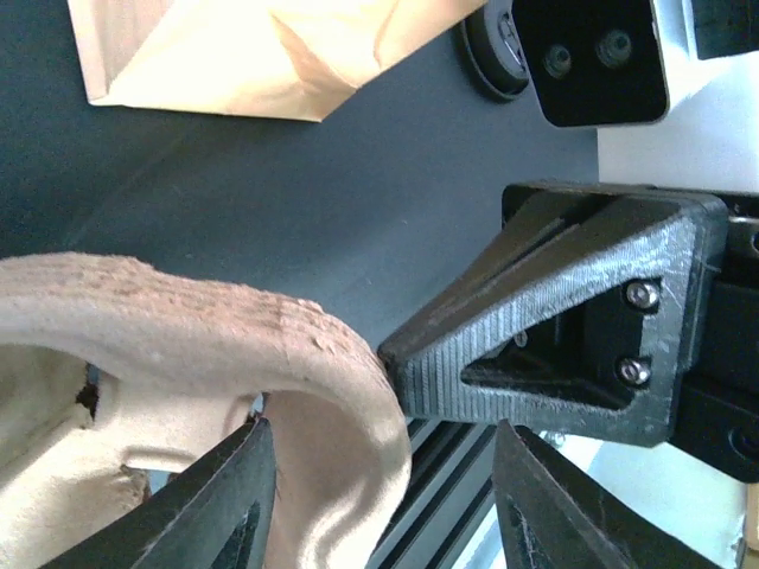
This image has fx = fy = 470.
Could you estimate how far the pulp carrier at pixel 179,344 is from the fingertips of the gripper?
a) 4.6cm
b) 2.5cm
a
